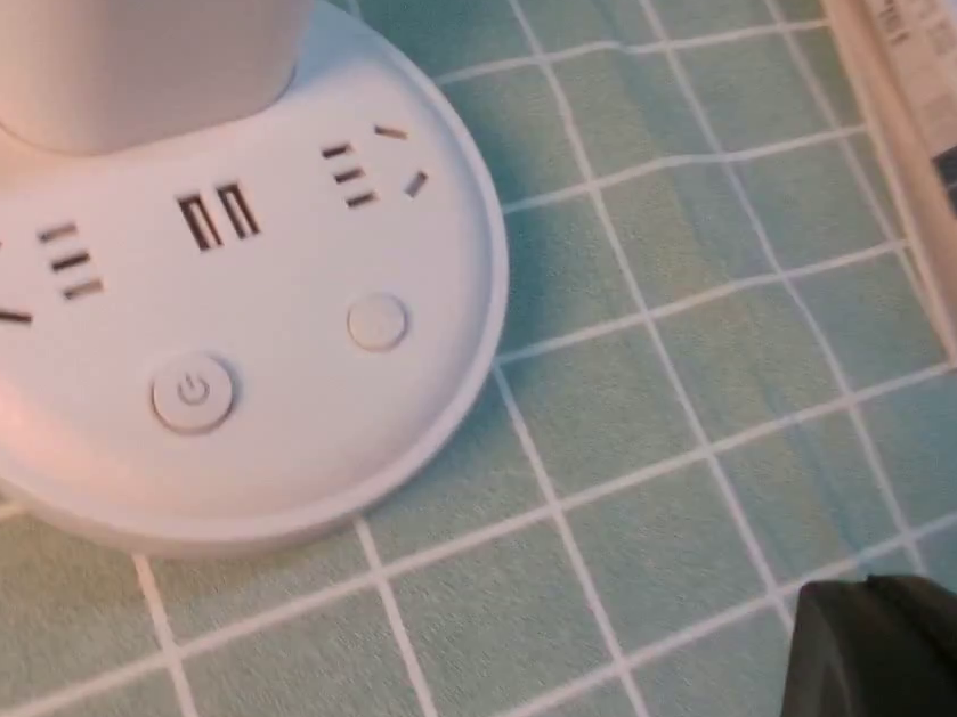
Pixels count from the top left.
- the depth at the round button at (192, 389) in cm?
- 20.0 centimetres
- open gripper how much for the round button at (192, 389) in cm?
- 1.5 centimetres
